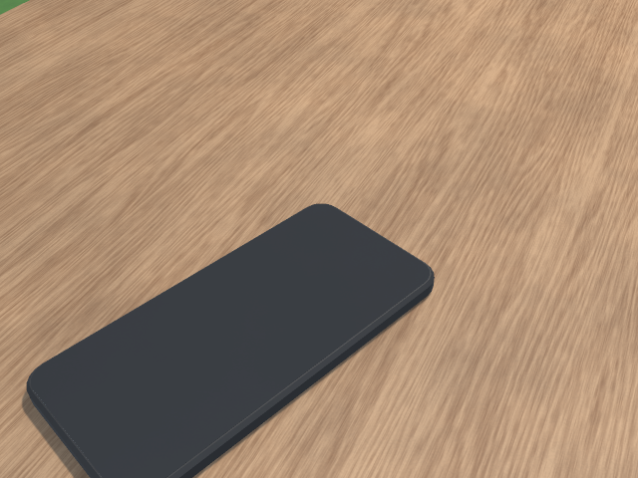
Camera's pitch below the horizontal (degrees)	41°
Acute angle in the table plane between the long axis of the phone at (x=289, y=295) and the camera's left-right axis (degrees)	44°
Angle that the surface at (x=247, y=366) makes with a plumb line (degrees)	90°
